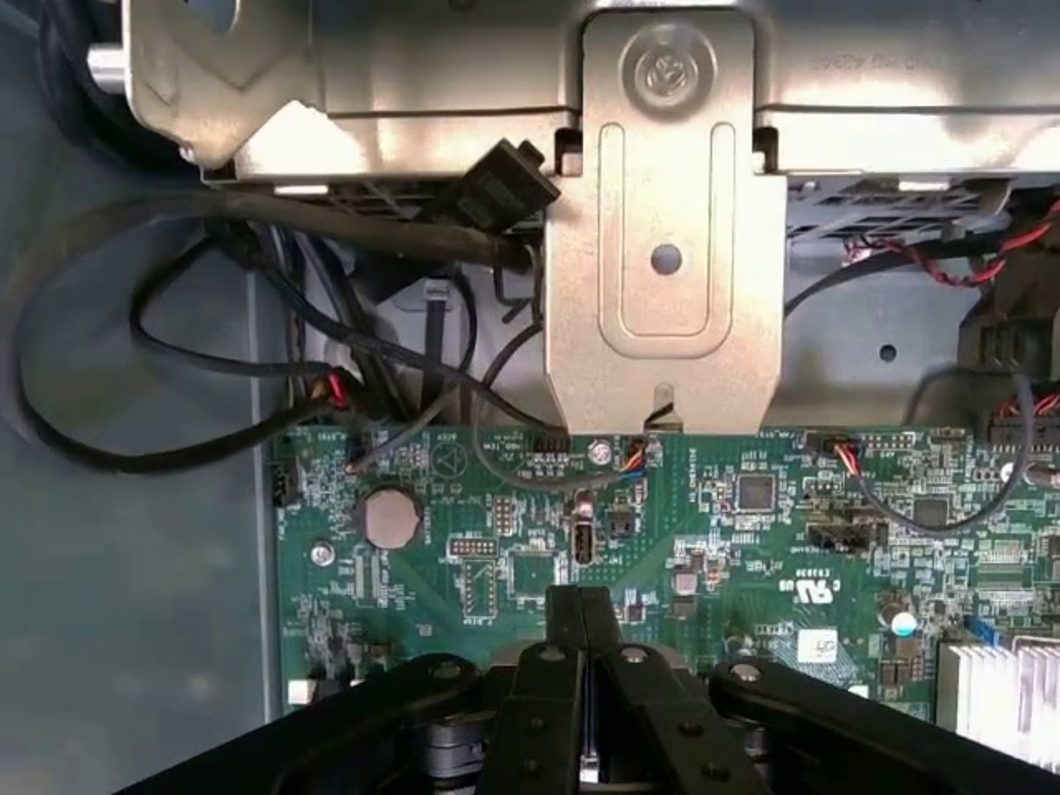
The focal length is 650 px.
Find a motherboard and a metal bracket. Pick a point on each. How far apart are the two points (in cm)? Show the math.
Motherboard: pixel (746, 547), depth: about 21.9 cm
Metal bracket: pixel (664, 297), depth: about 13.2 cm
Gap across the image: about 8.3 cm
Depth gap = 21.9 - 13.2 = 8.7 cm
Distance = sqrt(gap across the image^2 + depth gap^2) = sqrt(8.3^2 + 8.7^2) = 12.0 cm
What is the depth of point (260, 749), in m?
0.079
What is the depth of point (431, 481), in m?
0.221
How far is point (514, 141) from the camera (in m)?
0.133
